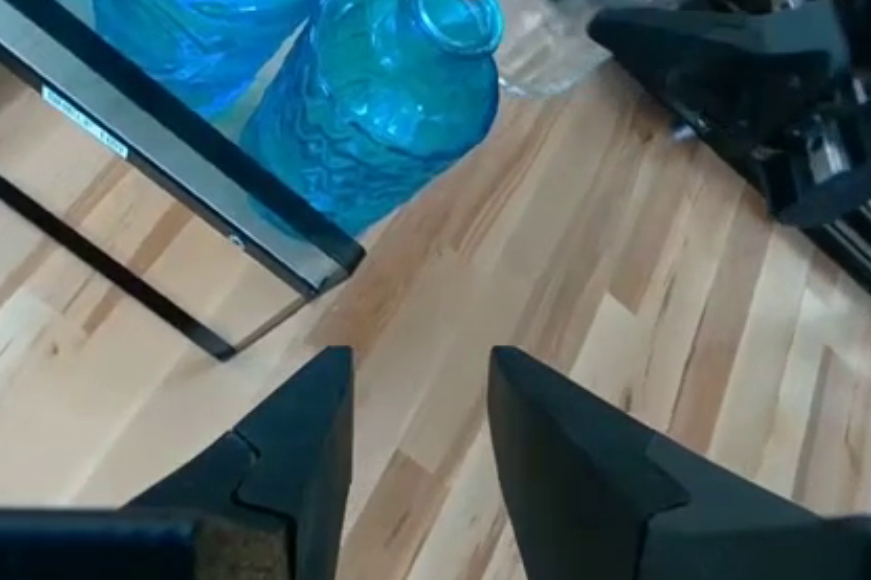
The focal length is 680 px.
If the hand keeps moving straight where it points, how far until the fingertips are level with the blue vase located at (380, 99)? 9.2 centimeters
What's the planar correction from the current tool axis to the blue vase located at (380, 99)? left 0.7 centimeters and up 3.3 centimeters
